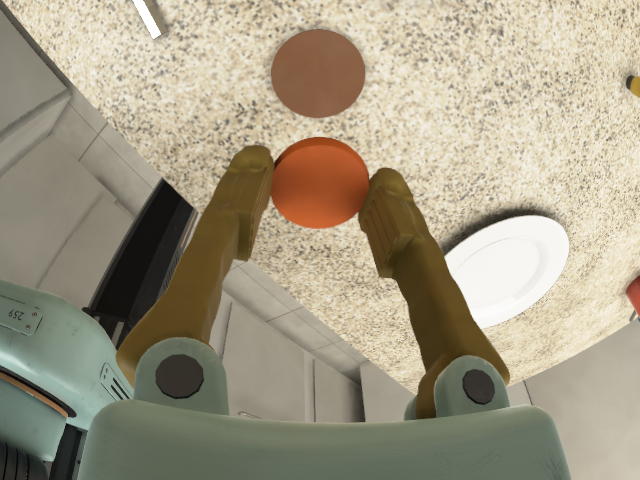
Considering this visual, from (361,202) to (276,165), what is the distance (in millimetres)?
38

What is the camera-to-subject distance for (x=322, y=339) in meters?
2.03

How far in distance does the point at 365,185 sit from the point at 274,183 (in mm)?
36

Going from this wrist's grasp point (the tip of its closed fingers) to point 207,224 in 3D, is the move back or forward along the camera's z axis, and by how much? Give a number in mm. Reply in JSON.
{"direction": "back", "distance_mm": 45}

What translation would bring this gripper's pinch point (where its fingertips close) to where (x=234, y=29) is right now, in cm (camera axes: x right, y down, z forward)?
(-7.9, -17.4, 11.6)

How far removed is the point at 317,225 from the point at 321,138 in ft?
0.13

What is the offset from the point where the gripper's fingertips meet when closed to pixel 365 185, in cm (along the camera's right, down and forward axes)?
(1.9, 0.0, -0.5)

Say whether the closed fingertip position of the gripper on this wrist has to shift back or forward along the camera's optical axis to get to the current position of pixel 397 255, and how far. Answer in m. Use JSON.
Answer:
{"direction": "back", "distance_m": 0.025}

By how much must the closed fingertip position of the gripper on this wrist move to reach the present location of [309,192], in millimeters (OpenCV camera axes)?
(-4, 2, -4)

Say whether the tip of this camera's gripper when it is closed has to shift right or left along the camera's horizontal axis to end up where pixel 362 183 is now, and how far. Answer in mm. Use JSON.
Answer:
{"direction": "right", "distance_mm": 18}

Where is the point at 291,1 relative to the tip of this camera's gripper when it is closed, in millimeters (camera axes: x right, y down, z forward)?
(-25, -192, 102)

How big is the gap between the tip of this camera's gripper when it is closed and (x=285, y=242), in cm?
29.7

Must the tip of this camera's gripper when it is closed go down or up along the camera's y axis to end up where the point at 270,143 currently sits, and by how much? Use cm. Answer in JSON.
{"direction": "up", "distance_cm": 8.1}

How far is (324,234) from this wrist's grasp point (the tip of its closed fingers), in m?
0.29

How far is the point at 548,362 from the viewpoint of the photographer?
2.612ft

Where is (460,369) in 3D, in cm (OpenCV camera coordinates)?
(3.3, 3.0, 6.6)

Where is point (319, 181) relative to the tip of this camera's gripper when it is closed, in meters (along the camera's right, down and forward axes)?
(0.001, -0.002, -0.007)

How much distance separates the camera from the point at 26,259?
2.426 feet

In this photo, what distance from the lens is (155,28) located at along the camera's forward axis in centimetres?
23.0

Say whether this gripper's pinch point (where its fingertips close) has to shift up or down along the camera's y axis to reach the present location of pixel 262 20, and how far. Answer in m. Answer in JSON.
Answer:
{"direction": "up", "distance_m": 0.179}
